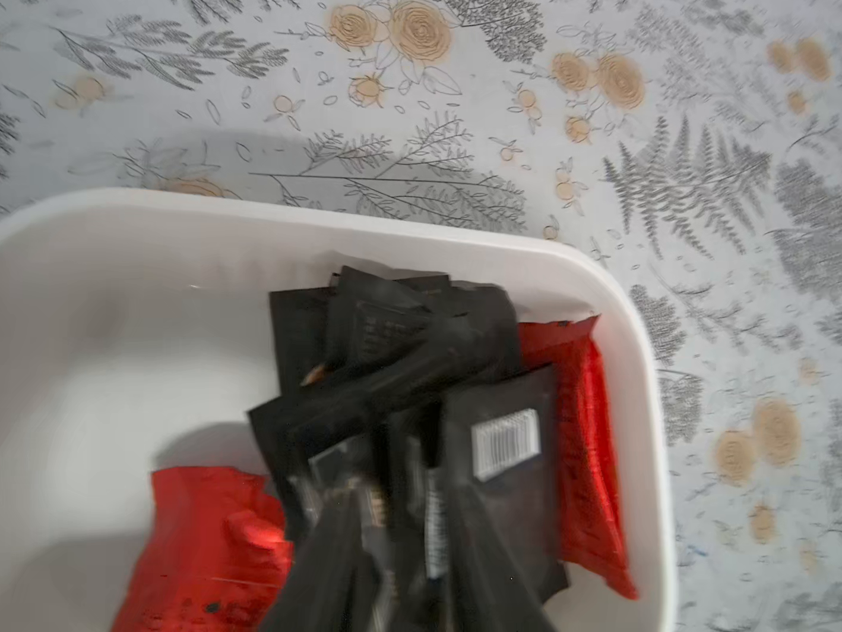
Query: Pulling the white plastic tub at (88,365) to centre it in the picture: is the trailing edge its left or right side?
Result: left
Query: Cropping away the half of the image with the part of the white plastic tub at (88,365), which half would be kept, left or right?
Result: right
